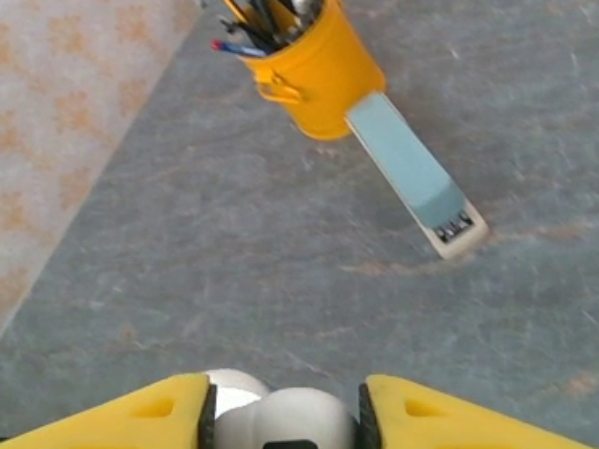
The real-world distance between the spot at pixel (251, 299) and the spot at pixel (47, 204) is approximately 37 centimeters.
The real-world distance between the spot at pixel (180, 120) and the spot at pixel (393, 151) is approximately 32 centimeters.
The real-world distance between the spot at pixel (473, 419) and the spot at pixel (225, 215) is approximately 52 centimeters.
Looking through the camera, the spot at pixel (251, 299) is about 53 centimeters away.
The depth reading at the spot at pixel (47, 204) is 76 centimeters.
